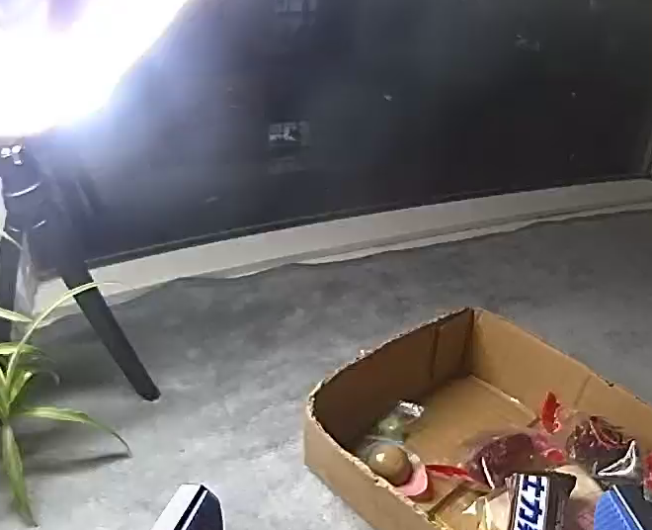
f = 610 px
I'd like the distance from the camera to the spot at pixel (616, 25).

25.1 inches.

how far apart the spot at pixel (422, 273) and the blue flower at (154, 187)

This photo doesn't show any blue flower.

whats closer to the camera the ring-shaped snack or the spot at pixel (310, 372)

There isn't a ring-shaped snack in this view.

The tripod at (95, 308) from the spot at pixel (179, 389), distance?

Around 3.6 inches, point to point.

Where in the image do you see an open cardboard box, and how far from the camera (in inches)?

(344, 466), 12.3 inches

